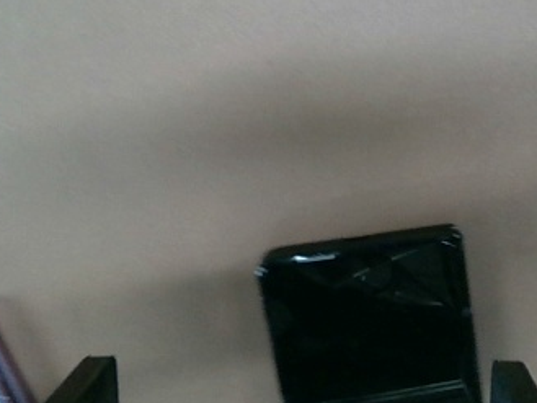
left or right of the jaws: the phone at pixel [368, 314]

The answer is right.

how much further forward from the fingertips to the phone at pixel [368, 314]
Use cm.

Approximately 5 centimetres.

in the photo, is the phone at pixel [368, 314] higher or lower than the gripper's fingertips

The phone at pixel [368, 314] is higher in the photo.

